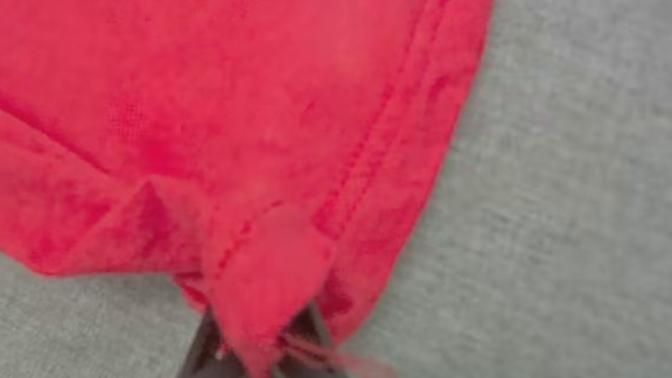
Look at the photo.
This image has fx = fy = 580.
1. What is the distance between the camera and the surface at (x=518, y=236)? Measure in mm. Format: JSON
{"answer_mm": 134}
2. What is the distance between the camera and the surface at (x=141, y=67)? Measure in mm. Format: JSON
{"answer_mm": 140}
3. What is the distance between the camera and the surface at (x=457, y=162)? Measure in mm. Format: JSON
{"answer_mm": 138}
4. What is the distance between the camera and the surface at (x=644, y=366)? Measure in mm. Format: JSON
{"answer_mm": 126}
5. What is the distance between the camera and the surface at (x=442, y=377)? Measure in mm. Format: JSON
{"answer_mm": 123}
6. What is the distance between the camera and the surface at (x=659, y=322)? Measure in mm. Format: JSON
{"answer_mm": 129}
